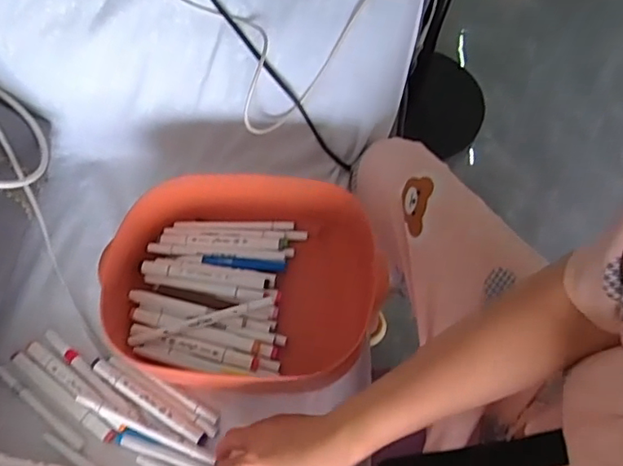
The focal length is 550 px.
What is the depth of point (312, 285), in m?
0.555
